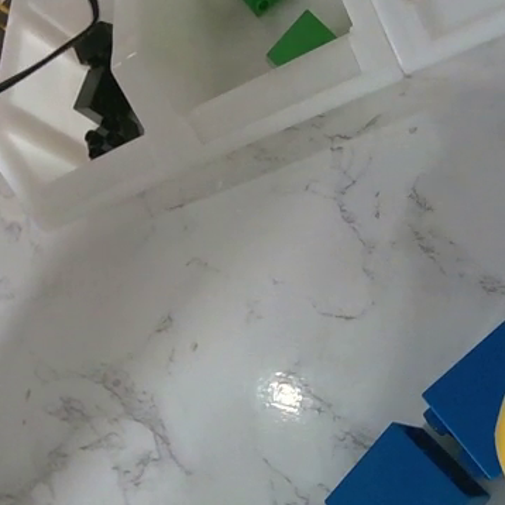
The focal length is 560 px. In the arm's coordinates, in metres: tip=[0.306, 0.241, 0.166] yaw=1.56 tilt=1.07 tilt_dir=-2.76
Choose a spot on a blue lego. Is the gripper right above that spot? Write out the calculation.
Blue lego: pixel (466, 398)
Where the gripper would land: (448, 462)
Gap right in the image ≈ 0.012 m
Gap up in the image ≈ 0.018 m
Image right, in the arm's axes = (cos(yaw), sin(yaw)) = (cos(1.56), sin(1.56)) = (0.011, 1.000)
Image up, in the arm's axes = (-sin(yaw), cos(yaw)) = (-1.000, 0.011)
Move = gap right × image right + gap up × image up = 0.012 × (0.011, 1.000) + 0.018 × (-1.000, 0.011) = (-0.018, 0.012) m
Target = tip + move = (0.306, 0.241) + (-0.018, 0.012) = (0.288, 0.253) m
Distance to move = √((-0.018)² + 0.012²) = 0.022 m
Lined up (within 0.02 m)? 0.022 ≥ 0.02, so no
